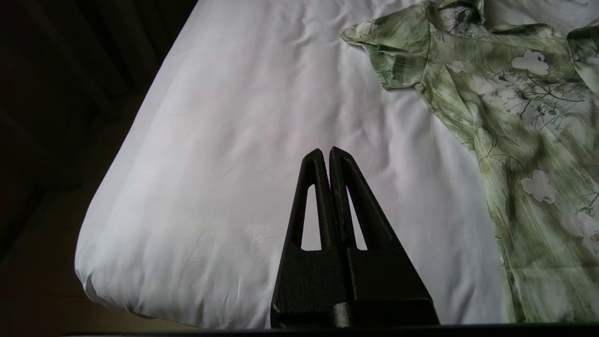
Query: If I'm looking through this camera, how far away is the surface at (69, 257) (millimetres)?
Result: It's about 927 mm away.
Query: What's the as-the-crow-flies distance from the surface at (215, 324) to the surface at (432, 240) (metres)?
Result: roughly 0.222 m
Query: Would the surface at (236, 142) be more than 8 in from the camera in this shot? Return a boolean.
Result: True
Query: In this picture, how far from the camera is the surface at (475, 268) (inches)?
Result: Depth: 11.4 in.
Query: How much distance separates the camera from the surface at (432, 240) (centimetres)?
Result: Estimated at 30.4 cm.
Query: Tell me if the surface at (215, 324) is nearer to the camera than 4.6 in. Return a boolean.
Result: False
